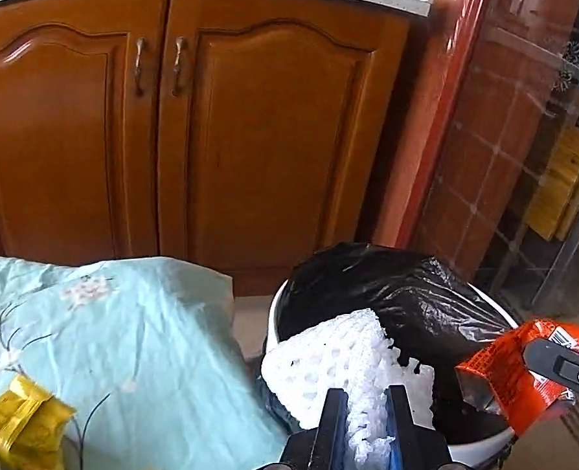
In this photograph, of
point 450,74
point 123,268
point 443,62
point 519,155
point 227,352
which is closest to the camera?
point 227,352

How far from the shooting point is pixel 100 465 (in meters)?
0.188

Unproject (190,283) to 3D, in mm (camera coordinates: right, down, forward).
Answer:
(-91, 42, 353)

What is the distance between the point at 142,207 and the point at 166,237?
89mm

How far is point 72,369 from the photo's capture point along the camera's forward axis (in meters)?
0.244

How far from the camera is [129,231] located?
2.634ft

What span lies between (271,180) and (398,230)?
288 mm

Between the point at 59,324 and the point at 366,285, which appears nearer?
the point at 59,324

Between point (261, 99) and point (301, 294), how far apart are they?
527 millimetres

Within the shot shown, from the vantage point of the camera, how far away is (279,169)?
32.13 inches

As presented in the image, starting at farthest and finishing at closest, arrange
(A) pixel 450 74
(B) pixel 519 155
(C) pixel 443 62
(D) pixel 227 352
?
(C) pixel 443 62 > (A) pixel 450 74 > (B) pixel 519 155 > (D) pixel 227 352

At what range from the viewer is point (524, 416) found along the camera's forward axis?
0.149 metres

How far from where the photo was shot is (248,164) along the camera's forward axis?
2.605ft

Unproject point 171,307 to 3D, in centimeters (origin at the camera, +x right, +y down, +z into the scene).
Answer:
(-9.4, 5.4, 30.4)

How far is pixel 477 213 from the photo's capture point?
0.606 m

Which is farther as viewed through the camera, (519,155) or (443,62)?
(443,62)

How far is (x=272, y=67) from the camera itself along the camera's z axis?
69.6 cm

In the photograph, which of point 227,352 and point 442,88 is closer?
point 227,352

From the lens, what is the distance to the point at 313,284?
1.020 feet

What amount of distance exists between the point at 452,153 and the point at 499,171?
0.128m

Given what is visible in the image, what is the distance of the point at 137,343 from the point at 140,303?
4.3cm

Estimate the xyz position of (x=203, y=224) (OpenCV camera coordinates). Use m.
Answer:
(-0.185, -0.026, 0.844)

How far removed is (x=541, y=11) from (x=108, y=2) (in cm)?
75.9
